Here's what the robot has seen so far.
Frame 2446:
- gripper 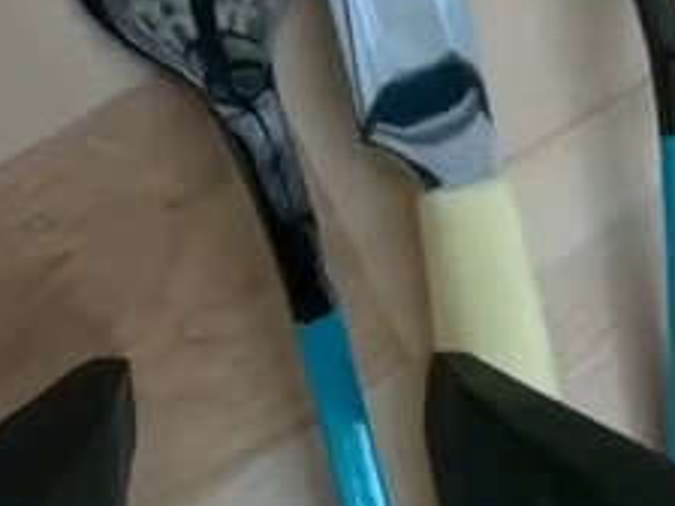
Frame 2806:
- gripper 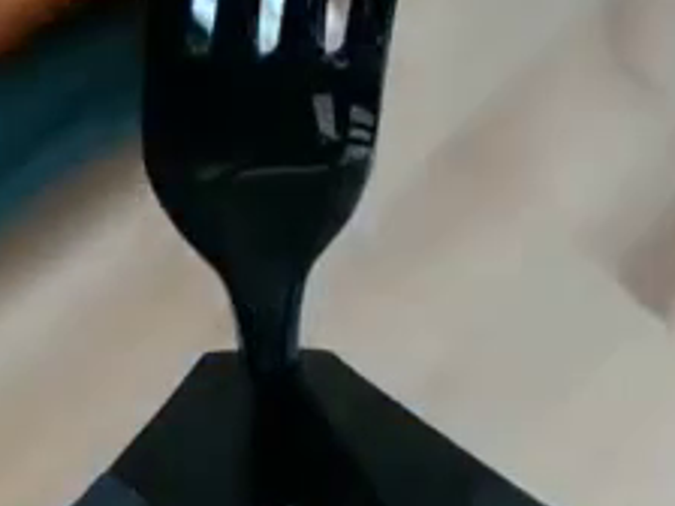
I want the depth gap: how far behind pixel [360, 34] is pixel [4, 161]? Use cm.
about 14.9 centimeters
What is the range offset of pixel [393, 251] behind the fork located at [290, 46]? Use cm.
about 18.8 centimeters
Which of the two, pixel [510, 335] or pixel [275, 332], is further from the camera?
pixel [510, 335]
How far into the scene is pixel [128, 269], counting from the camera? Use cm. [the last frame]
about 25.3 centimeters
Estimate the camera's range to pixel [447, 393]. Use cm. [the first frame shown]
about 10.1 centimeters
